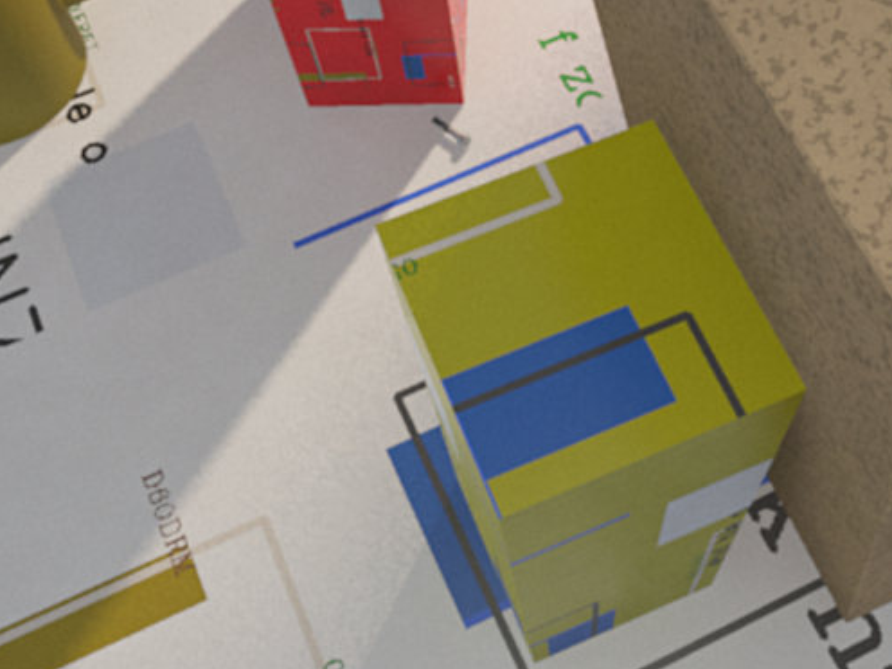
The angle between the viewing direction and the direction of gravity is 26°.
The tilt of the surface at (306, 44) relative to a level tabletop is 90°.
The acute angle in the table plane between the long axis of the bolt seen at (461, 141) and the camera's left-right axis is 43°.
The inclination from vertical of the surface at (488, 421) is 90°.
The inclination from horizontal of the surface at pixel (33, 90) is 90°.
